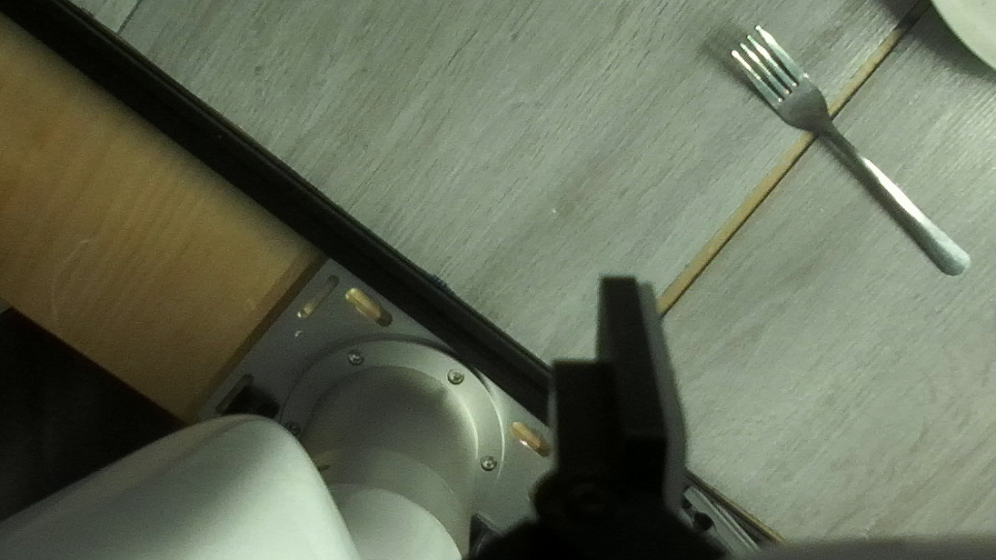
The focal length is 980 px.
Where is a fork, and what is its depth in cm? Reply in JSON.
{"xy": [778, 76], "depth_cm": 51.1}
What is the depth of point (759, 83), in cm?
51.1
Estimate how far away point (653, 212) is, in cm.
53.0
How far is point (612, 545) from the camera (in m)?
0.10
